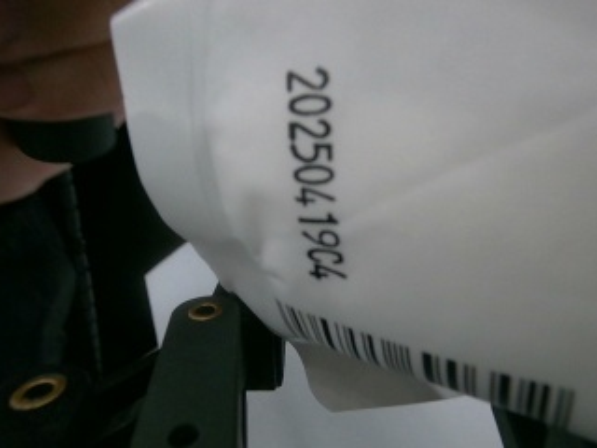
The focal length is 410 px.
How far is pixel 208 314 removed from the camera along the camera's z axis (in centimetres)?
8.5

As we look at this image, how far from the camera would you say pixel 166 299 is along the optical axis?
14.27 inches

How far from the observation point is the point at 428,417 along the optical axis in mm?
176

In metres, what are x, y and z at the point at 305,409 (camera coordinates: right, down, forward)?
(0.004, 0.097, 0.211)

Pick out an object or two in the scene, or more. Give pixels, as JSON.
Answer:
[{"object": "barcode", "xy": [418, 364]}]

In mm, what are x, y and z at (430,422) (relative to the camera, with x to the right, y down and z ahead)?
(57, 87, 173)

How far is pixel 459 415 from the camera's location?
17.0 centimetres

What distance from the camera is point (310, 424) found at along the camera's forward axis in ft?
0.666

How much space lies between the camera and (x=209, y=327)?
0.081 meters

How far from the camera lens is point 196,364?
0.071 m

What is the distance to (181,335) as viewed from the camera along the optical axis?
0.078 meters
